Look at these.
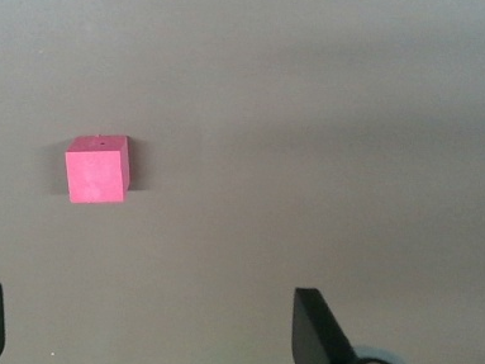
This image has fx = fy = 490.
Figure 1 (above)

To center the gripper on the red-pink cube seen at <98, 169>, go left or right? left
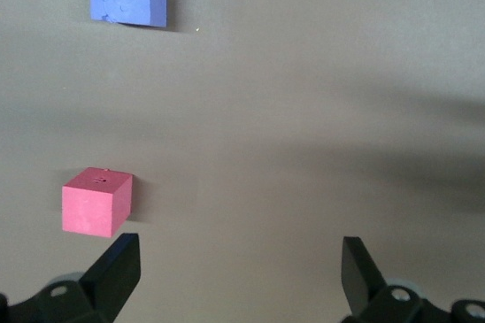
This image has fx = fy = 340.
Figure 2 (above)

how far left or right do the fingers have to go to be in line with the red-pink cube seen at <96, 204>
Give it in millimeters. left 186
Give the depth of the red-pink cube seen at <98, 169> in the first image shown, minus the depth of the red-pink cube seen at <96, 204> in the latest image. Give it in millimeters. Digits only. 131
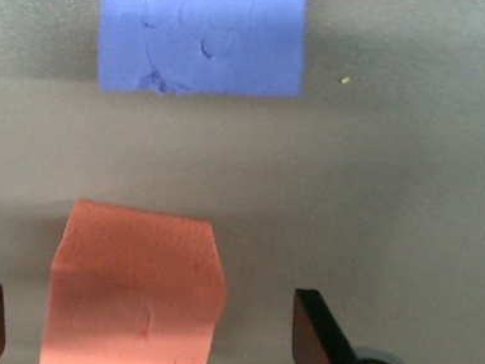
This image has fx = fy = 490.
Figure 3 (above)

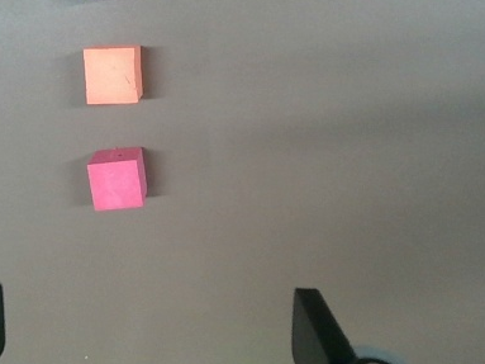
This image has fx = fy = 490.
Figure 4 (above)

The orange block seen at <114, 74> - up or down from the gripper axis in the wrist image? up
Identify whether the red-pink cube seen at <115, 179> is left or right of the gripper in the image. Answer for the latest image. left
